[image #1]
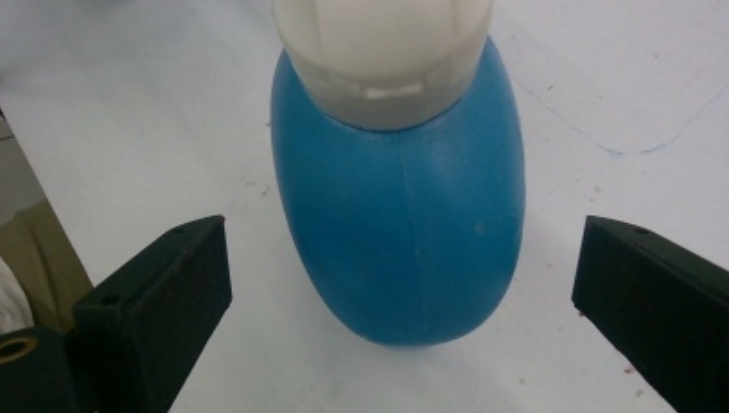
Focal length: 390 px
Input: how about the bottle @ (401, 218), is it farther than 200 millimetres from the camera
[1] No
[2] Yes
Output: 1
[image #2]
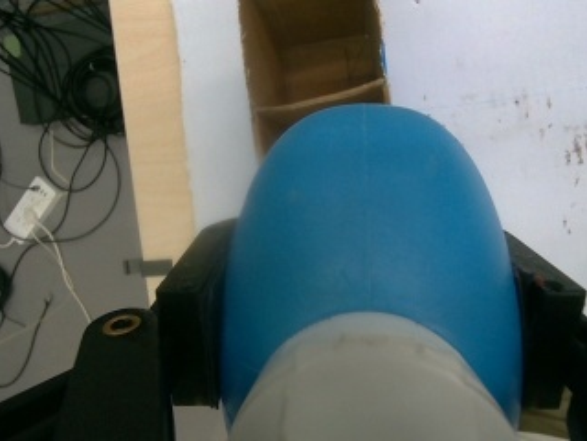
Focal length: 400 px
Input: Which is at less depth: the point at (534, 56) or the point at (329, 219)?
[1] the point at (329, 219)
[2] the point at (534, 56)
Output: 1
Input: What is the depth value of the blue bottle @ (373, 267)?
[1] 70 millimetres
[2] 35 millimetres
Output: 1
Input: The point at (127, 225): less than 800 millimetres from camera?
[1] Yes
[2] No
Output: 2
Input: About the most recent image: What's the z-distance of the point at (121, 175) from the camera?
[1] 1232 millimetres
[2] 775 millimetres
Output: 1
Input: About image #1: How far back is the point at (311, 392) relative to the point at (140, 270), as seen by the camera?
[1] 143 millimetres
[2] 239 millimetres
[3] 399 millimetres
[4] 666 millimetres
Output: 1
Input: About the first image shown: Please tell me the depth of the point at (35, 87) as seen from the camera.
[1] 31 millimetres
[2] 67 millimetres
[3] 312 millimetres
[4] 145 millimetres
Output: 3
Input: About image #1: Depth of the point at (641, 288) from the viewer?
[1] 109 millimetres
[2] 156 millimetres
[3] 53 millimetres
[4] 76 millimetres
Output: 4
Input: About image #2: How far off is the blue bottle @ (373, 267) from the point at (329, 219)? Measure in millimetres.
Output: 13 millimetres
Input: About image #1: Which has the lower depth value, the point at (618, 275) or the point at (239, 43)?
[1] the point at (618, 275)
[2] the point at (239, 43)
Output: 1
